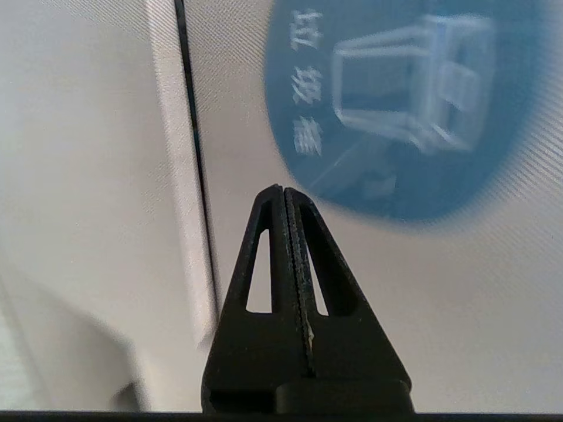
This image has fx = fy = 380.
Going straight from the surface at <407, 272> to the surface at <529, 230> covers 4 cm.
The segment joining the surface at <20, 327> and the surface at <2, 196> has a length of 39 cm.
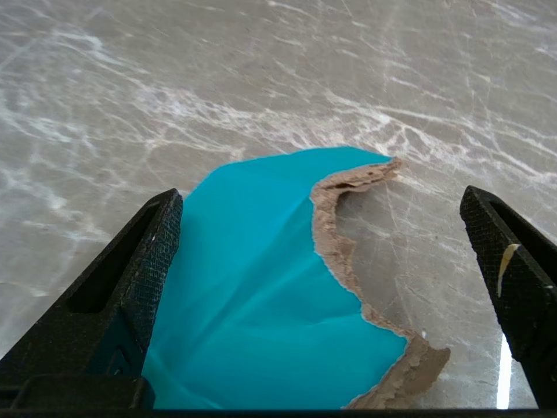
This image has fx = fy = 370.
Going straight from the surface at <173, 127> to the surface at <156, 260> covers 10 cm.
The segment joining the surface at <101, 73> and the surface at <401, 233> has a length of 17 cm.
